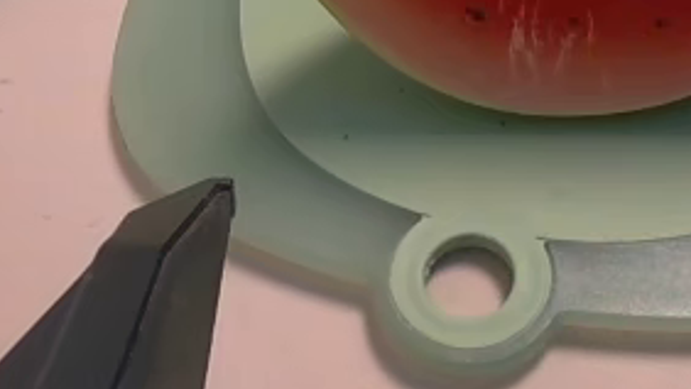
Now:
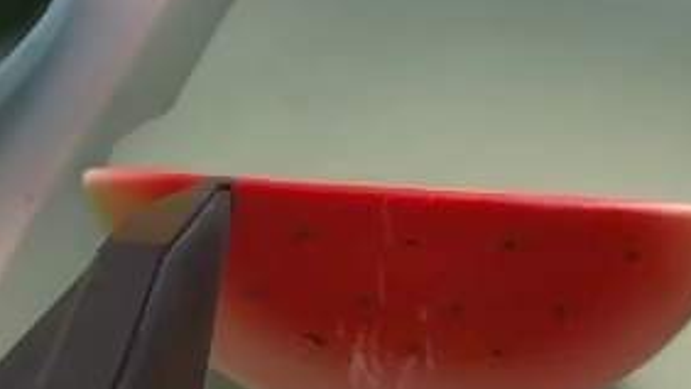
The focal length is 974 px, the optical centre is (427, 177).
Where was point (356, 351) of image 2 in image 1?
[516, 26]
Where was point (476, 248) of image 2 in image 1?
out of view
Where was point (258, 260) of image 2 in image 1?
out of view
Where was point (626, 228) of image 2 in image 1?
out of view
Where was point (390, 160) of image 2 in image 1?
out of view
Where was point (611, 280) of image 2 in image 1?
out of view
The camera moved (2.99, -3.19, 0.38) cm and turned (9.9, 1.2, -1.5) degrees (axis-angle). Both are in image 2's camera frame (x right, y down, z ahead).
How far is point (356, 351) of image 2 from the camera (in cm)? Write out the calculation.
Same point in image 1: (516, 26)
Lens distortion: small
Corrected for the turn = (516, 26) rotated by (-9.9, -1.2, 1.5) degrees = (496, 198)
Disparity in y = 198 − 351 = -153 px
Pixels from centre = 198 − 177 = 21 px
Depth = (focal length × move down − pixels from centre × move ahead) / disparity = (974 × (-3.19) − 21 × 0.38) / (-153) = (-3107.06 − 7.98) / (-153) = -3115.04 / (-153) = 20.4 cm
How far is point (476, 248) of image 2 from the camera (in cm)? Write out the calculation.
Same point in image 1: out of view, so can't triangulate
Estimated depth ≈ 18.7 cm
